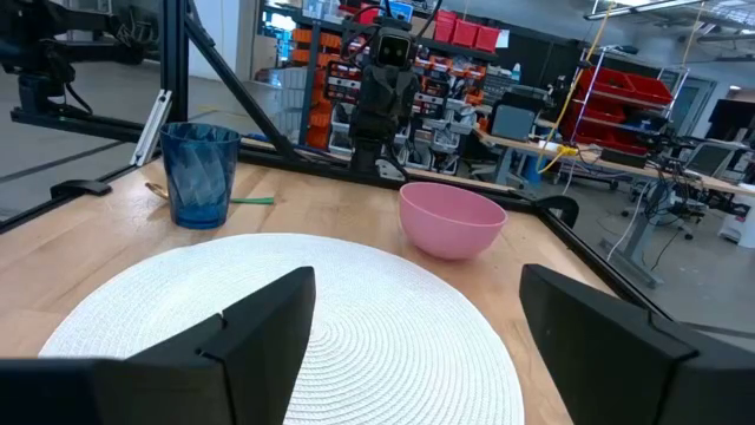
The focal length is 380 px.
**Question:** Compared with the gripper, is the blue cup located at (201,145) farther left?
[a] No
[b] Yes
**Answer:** b

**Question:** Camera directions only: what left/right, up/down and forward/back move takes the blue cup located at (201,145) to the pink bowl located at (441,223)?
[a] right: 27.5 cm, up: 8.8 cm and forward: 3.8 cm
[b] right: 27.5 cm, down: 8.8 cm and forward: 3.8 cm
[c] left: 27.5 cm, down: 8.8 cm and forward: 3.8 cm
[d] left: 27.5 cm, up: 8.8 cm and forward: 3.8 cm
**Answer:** b

